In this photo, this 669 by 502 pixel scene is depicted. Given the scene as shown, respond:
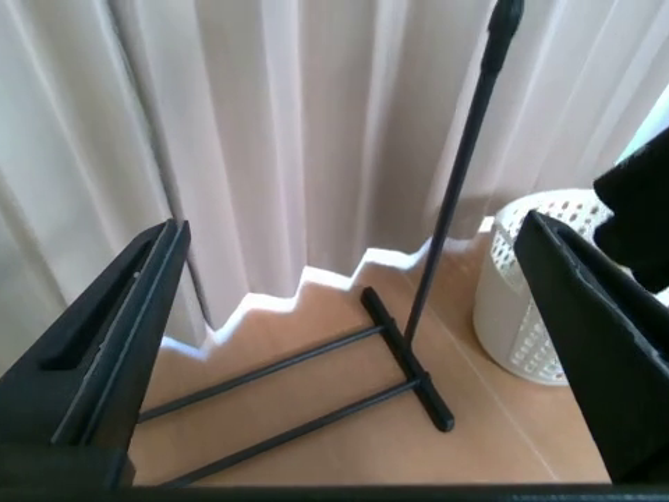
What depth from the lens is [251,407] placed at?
3.393 feet

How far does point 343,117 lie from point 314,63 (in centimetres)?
12.1

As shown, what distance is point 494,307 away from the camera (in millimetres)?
1031

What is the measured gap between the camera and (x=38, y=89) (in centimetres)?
60.6

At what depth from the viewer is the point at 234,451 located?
96.9cm

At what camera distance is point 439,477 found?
0.949 metres

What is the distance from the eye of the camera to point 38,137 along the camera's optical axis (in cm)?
64.0

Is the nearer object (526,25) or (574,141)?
(526,25)

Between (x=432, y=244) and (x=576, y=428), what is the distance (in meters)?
0.592

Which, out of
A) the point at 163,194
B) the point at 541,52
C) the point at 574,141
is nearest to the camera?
the point at 163,194

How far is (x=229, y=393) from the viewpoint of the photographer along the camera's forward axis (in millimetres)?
1055

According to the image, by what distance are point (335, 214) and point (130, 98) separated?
0.546 m

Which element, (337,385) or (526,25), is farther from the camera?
(337,385)

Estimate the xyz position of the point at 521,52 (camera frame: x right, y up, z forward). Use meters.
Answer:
(0.387, 0.412, 0.952)

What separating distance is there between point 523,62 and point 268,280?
75.0 centimetres

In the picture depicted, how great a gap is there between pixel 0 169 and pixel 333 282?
2.715 ft

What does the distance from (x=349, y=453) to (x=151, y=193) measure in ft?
2.210

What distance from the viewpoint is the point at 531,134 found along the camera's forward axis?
118.2cm

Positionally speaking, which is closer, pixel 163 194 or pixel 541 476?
pixel 163 194

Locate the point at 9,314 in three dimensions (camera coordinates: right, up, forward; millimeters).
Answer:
(-613, -120, 827)

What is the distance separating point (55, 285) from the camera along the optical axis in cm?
79.6

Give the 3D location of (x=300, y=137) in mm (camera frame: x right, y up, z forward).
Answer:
(-69, 227, 907)

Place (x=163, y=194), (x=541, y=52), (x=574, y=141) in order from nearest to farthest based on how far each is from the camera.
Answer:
1. (x=163, y=194)
2. (x=541, y=52)
3. (x=574, y=141)
